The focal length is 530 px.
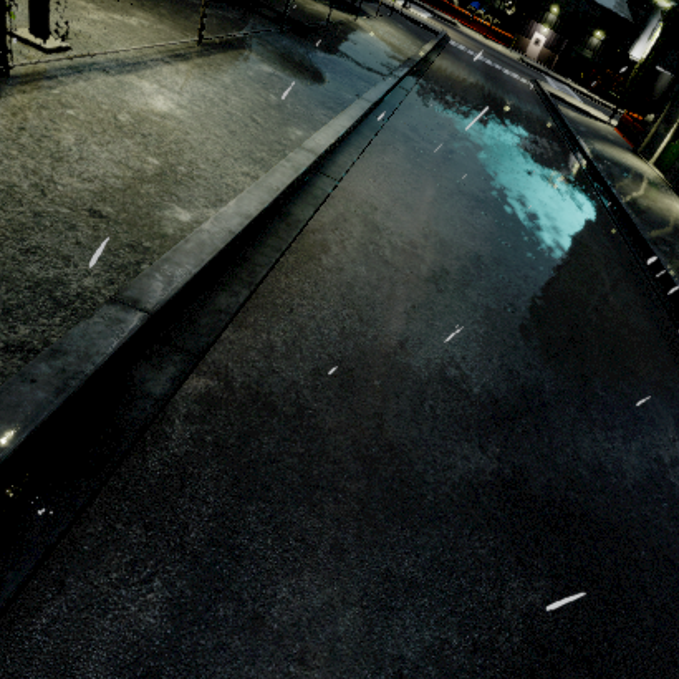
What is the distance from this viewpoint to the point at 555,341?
6.91 m

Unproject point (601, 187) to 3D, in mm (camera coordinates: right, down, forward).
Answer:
(8668, -4971, 16837)

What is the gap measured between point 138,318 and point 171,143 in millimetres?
4488

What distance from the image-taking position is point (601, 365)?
6.85 meters

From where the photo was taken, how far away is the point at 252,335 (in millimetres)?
4910

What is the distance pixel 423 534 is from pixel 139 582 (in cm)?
184

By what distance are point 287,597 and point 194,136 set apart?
7028 millimetres

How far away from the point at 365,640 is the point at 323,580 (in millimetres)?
430

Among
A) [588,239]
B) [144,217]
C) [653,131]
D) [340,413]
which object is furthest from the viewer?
[653,131]

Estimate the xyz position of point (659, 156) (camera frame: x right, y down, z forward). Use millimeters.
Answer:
(16960, -9657, 26761)

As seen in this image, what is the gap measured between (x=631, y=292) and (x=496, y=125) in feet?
36.2

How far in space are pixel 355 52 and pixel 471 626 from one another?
1984cm

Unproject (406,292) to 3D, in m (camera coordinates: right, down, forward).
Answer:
(0.86, -0.57, 6.56)

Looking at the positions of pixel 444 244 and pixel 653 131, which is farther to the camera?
pixel 653 131

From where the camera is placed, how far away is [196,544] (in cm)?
317

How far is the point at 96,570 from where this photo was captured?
2.91 metres

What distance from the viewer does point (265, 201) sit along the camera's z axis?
6.50 meters

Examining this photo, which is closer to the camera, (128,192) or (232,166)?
(128,192)

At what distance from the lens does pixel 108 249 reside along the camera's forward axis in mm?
5595

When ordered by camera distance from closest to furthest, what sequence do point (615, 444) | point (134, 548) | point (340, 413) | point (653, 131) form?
1. point (134, 548)
2. point (340, 413)
3. point (615, 444)
4. point (653, 131)

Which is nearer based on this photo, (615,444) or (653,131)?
(615,444)

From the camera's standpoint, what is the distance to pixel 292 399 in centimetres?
440

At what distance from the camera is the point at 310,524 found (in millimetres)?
3498
